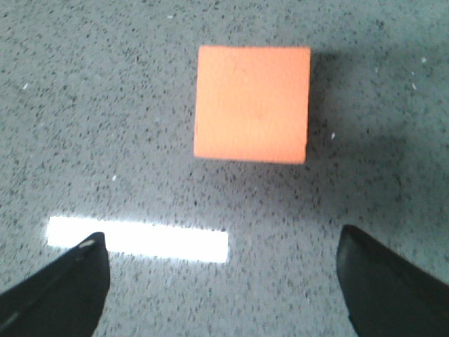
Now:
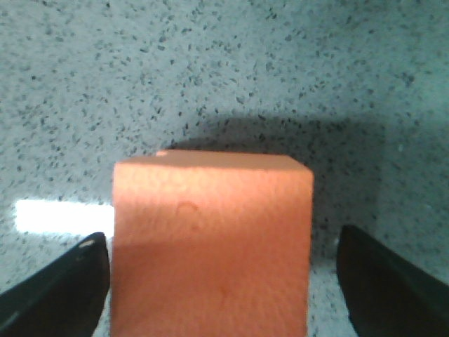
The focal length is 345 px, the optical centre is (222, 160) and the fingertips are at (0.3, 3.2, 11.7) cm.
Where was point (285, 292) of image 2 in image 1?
[294, 116]
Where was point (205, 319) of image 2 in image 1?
[249, 133]
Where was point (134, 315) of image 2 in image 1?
[208, 131]
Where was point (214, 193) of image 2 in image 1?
[254, 61]
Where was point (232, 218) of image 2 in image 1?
[264, 76]
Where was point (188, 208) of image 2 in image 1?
[239, 70]
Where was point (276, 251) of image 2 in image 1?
[289, 93]
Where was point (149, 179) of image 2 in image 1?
[218, 54]
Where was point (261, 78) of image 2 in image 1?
[281, 26]
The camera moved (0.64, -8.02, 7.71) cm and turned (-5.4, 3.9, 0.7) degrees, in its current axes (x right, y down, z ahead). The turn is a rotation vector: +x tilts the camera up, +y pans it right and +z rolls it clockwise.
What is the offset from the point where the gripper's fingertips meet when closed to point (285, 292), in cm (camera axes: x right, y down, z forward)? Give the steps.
Same point in image 1: (294, 116)
Lens distortion: small
With the camera's turn undone = (294, 116) rotated by (5.4, -3.9, -0.7) degrees = (270, 82)
Shift in y = 82 - 292 = -210 px
Pixels from centre = 82 - 160 = -78 px
Depth = (focal length * move down - pixels from centre * move ahead) / shift = (345 * (-8.02) - (-78) * 7.71) / (-210) = (-2766.9 - (-601.38)) / (-210) = -2165.52 / (-210) = 10.3 cm
Right of the camera = (x - centre x) * depth / focal length = (285 - 222) * 10.3 / 345 = 1.9 cm
Down from the camera = (y - centre y) * depth / focal length = (292 - 160) * 10.3 / 345 = 3.9 cm
From the fingertips = (right, down, depth) - fingertips = (1.9, 3.9, 10.3) - (0.3, 3.2, 11.7) = (1.6, 0.7, -1.4) cm
Would closing now pinch that exact spot? yes
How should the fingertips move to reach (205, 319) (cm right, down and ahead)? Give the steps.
Same point in image 1: (249, 133)
Lens distortion: small
With the camera's turn undone = (249, 133) rotated by (5.4, -3.9, -0.7) degrees = (225, 100)
Shift in y = 100 - 319 = -219 px
Pixels from centre = 100 - 160 = -60 px
Depth = (focal length * move down - pixels from centre * move ahead) / shift = (345 * (-8.02) - (-60) * 7.71) / (-219) = (-2766.9 - (-462.6)) / (-219) = -2304.3 / (-219) = 10.5 cm
Right of the camera = (x - centre x) * depth / focal length = (205 - 222) * 10.5 / 345 = -0.5 cm
Down from the camera = (y - centre y) * depth / focal length = (319 - 160) * 10.5 / 345 = 4.8 cm
From the fingertips = (right, down, depth) - fingertips = (-0.5, 4.8, 10.5) - (0.3, 3.2, 11.7) = (-0.8, 1.6, -1.2) cm
Would closing now pinch that exact spot? maybe
